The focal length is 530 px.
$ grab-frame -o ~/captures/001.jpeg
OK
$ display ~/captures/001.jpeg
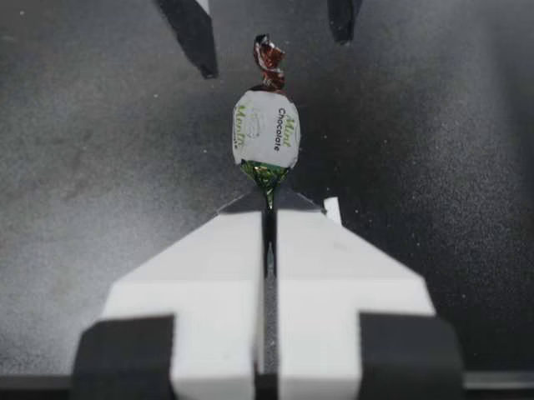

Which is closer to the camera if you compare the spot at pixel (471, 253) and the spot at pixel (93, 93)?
the spot at pixel (471, 253)

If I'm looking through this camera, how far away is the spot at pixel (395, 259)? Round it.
around 34 cm

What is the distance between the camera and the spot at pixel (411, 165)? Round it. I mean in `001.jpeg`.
around 36 cm

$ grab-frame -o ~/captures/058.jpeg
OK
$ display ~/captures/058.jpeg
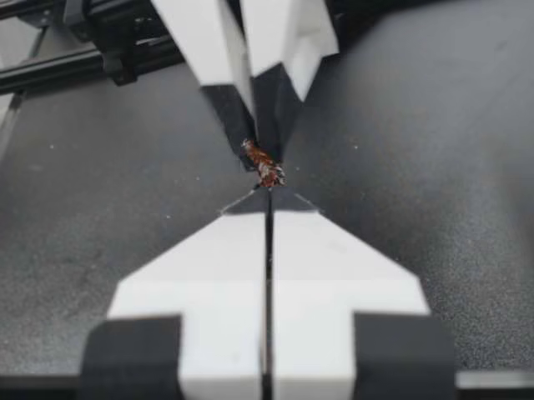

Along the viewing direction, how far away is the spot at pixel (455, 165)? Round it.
around 40 cm

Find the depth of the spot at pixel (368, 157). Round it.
around 42 cm

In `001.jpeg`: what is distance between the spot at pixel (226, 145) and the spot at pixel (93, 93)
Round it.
around 13 cm

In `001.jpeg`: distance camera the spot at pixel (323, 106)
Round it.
around 39 cm

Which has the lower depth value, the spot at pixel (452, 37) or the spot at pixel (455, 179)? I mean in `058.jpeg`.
the spot at pixel (455, 179)

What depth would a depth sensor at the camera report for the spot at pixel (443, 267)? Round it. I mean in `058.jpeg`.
around 35 cm

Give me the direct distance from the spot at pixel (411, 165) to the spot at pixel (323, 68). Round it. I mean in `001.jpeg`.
around 10 cm

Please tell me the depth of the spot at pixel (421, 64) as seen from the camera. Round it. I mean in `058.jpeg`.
around 48 cm

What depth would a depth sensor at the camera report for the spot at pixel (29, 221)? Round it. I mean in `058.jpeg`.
around 46 cm

